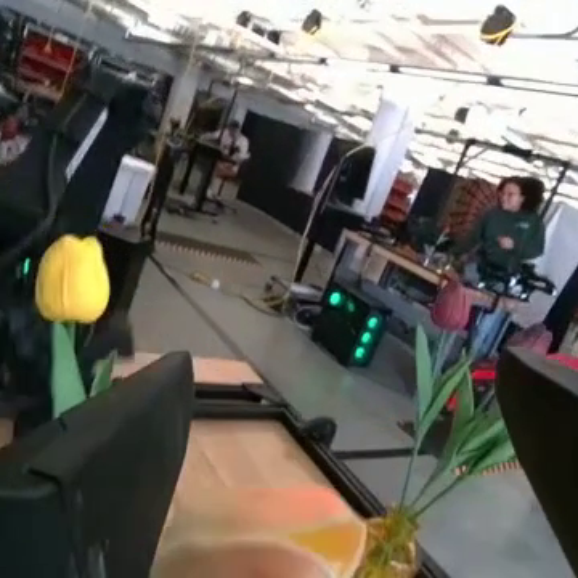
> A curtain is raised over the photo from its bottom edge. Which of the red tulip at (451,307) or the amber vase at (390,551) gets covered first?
the amber vase
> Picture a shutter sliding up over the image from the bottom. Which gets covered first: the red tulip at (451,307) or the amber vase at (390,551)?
the amber vase
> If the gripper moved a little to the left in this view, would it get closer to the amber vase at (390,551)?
no
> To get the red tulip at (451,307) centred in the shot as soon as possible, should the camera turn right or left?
right
